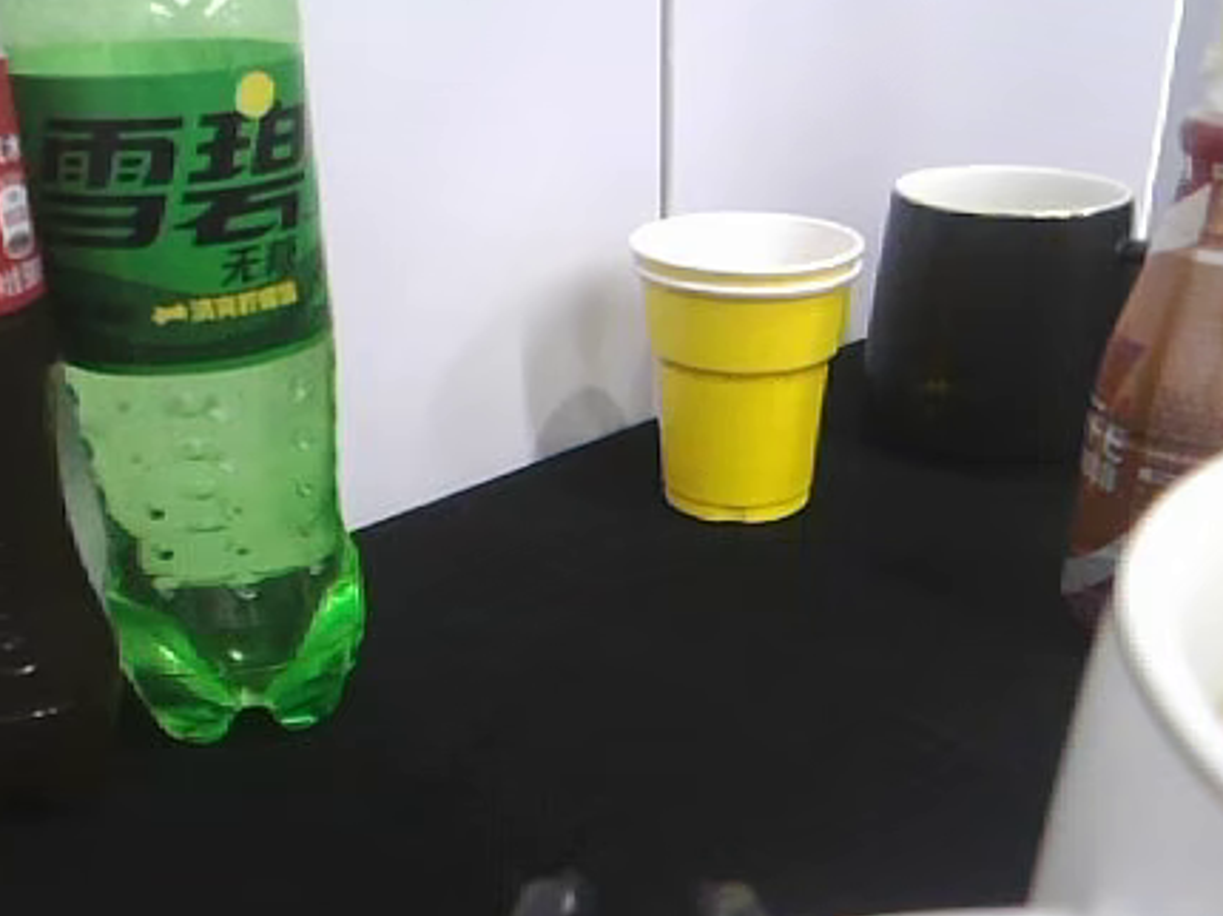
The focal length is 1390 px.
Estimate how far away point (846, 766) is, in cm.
32.2
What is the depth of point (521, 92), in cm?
43.7
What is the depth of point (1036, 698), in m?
0.348
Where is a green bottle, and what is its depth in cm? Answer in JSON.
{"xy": [155, 81], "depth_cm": 26.8}
